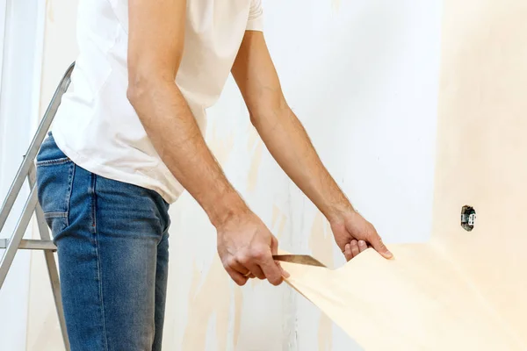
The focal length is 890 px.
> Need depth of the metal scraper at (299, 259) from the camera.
It's 145.3 cm away.
